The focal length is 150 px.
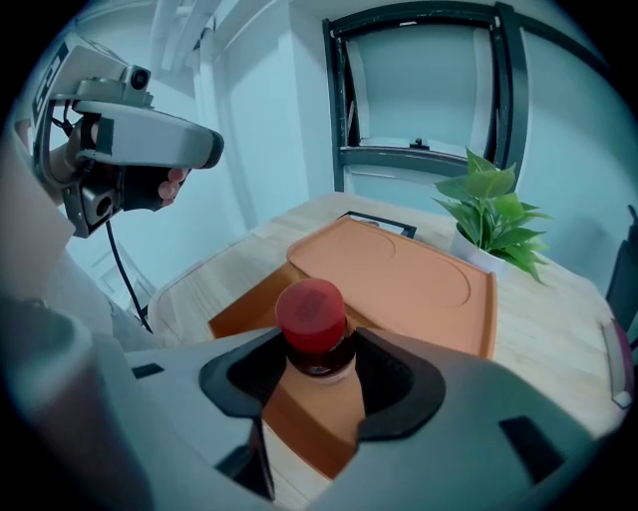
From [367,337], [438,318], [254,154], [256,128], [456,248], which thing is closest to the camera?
[367,337]

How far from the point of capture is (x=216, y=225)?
3.573ft

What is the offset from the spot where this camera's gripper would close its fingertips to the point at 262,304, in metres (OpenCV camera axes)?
(-0.074, 0.018, 0.094)

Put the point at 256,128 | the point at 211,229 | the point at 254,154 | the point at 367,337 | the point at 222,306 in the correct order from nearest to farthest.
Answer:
the point at 367,337 < the point at 222,306 < the point at 256,128 < the point at 254,154 < the point at 211,229

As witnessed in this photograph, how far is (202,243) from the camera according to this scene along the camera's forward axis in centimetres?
105.5

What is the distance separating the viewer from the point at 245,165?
1.044 metres

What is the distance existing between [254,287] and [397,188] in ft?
3.039

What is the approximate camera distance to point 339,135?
0.753 metres

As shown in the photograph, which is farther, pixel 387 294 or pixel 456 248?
pixel 456 248

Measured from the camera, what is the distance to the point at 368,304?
0.140 metres

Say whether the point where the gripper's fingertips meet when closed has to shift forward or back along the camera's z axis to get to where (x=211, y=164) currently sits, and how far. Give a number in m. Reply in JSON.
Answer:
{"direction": "back", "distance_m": 0.036}

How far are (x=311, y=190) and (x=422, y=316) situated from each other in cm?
81.6

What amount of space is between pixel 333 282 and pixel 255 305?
4.42 inches

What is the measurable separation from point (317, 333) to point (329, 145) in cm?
98.3

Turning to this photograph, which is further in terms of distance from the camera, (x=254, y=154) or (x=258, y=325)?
(x=254, y=154)

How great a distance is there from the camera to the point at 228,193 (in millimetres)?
1031

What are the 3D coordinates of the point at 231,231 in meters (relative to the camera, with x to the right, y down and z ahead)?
(-0.766, -0.208, 1.196)

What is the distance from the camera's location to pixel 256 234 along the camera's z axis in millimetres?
424

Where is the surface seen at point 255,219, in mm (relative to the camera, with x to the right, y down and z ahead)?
(-616, -345, 1366)

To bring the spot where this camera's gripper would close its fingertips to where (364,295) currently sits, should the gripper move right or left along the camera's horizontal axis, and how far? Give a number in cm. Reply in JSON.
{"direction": "right", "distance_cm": 5.3}

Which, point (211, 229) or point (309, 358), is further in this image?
point (211, 229)

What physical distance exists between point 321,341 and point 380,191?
3.241ft

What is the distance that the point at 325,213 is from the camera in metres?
0.490

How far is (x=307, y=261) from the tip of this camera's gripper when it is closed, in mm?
100

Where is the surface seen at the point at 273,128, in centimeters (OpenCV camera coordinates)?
(-26.2, -72.1, 68.9)

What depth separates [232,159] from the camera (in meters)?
1.078

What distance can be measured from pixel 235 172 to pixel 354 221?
135.9 cm
